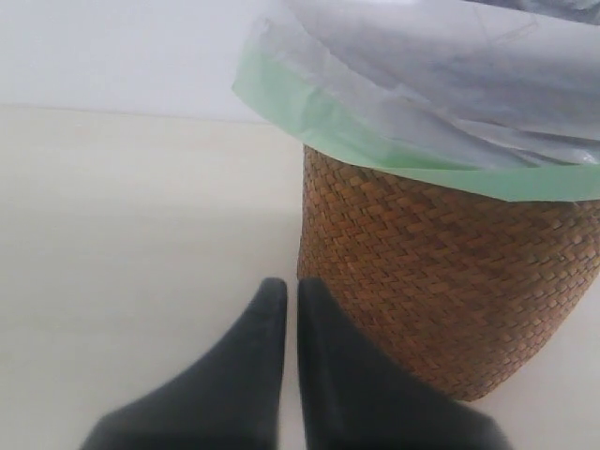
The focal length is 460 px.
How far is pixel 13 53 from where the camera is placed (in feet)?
1.975

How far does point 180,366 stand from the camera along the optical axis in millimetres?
320

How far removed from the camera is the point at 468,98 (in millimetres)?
174

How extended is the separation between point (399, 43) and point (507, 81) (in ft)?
0.135

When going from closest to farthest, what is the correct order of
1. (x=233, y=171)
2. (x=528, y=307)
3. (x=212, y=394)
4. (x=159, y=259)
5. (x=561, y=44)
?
(x=212, y=394)
(x=561, y=44)
(x=528, y=307)
(x=159, y=259)
(x=233, y=171)

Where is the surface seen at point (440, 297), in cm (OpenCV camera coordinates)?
(7.6, 5.0, 24.9)

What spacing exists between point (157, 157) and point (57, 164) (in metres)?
0.108

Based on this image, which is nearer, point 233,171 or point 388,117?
point 388,117

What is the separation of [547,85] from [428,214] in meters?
0.077

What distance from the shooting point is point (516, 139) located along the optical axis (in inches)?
6.91

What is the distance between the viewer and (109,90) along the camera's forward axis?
623mm

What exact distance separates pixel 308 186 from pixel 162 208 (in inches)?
9.09

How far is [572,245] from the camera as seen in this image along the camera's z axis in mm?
219

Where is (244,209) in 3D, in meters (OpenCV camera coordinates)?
(-0.056, 0.006, 0.477)

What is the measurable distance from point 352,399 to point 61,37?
0.651 metres

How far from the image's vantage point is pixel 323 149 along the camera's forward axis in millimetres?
217

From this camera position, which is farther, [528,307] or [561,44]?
[528,307]

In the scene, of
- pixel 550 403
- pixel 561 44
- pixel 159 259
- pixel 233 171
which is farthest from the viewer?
pixel 233 171

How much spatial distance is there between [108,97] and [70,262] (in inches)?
12.16

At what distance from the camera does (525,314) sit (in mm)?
247

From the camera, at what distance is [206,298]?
0.371 m

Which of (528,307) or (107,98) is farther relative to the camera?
(107,98)

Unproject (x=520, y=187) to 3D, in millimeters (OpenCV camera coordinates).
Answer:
(88, -7, 183)
